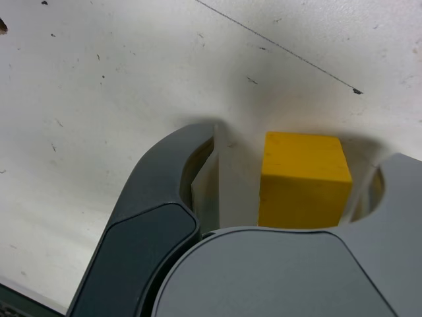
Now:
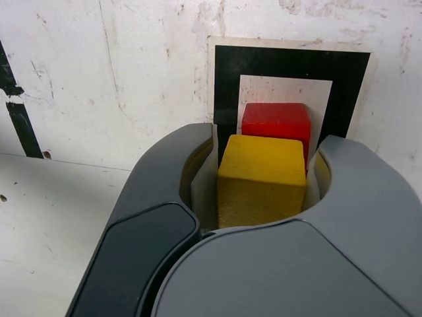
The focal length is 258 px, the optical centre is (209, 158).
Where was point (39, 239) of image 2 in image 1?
[29, 122]
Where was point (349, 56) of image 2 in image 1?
out of view
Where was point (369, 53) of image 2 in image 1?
out of view
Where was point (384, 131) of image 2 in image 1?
out of view
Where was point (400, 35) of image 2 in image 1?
out of view
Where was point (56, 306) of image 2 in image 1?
[11, 226]
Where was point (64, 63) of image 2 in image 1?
out of view
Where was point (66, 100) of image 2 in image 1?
out of view
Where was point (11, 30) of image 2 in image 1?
out of view
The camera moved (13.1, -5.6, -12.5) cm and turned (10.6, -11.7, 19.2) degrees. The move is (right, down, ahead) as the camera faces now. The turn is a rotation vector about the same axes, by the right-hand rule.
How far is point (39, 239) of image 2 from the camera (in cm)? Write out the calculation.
Match in image 1: (29, 122)
Lens distortion: small
With the camera's turn undone = (29, 122) rotated by (-10.6, 11.7, -19.2) degrees = (102, 217)
Parallax in x = 102 − 39 = 63 px
Pixels from centre = 102 − 209 = -107 px
Depth = (focal length × move right − pixels from centre × move ahead) ÷ parallax = (258 × 13.1 − (-107) × (-12.5)) ÷ 63 = (3379.8 − 1337.5) ÷ 63 = 2042.3 ÷ 63 = 32.4 cm
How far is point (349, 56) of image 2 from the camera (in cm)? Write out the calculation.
Match in image 1: out of view, so can't triangulate
Estimated depth ≈ 15.8 cm
